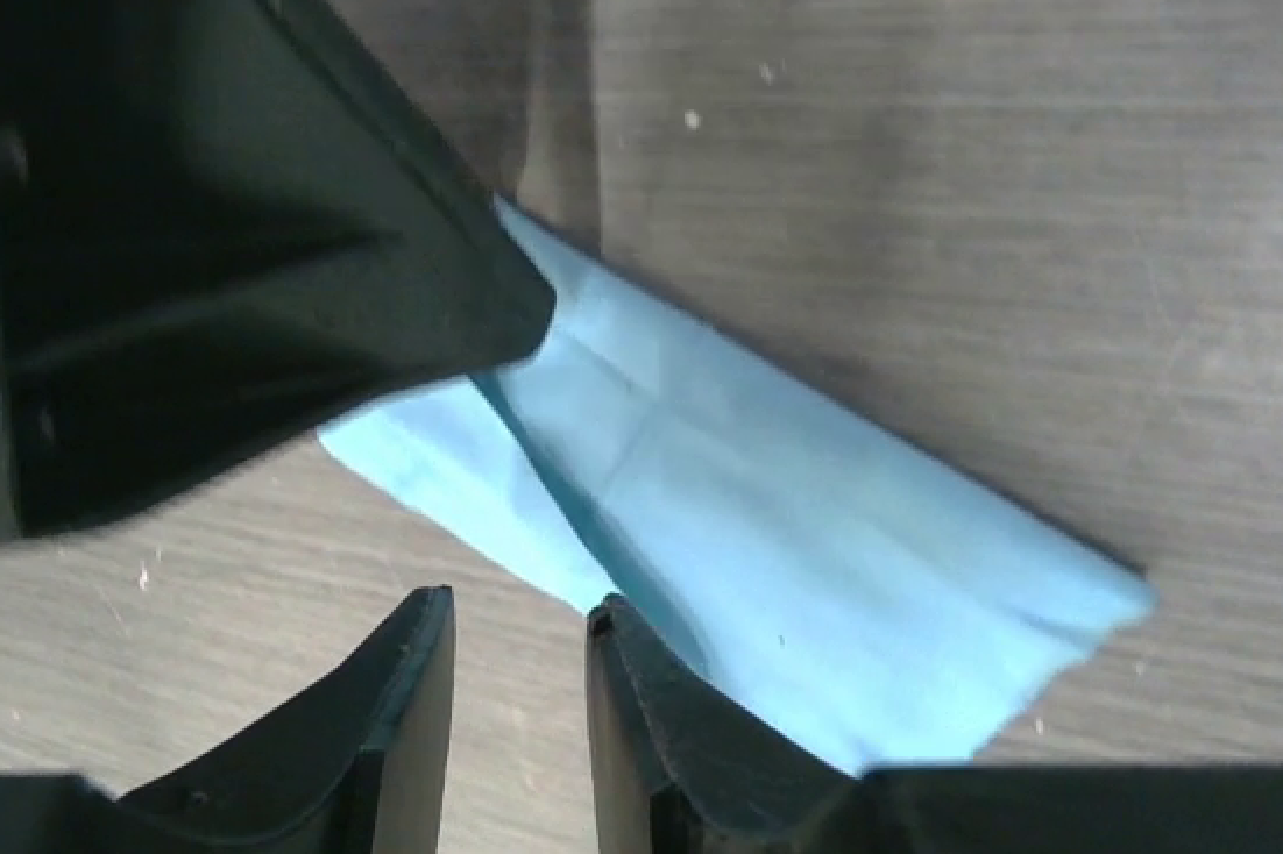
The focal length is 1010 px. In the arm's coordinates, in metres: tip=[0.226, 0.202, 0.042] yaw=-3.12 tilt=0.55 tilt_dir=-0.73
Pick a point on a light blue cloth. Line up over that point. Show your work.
Light blue cloth: at (636, 464)
Spot straight below the gripper: (592, 510)
Offset right in the image ~ 0.007 m
Offset up in the image ~ 0.011 m
Image right, in the arm's axes = (cos(yaw), sin(yaw)) = (cos(-3.12), sin(-3.12)) = (-1.000, -0.022)
Image up, in the arm's axes = (-sin(yaw), cos(yaw)) = (0.022, -1.000)
Move = offset right * image right + offset up * image up = 0.007 * (-1.000, -0.022) + 0.011 * (0.022, -1.000) = (-0.007, -0.011) m
New position = tip + move = (0.226, 0.202) + (-0.007, -0.011) = (0.219, 0.191) m
Distance to move = sqrt((-0.007)**2 + (-0.011)**2) = 0.013 m
Lined up to begin with (within 0.02 m)? 0.013 < 0.02, so yes
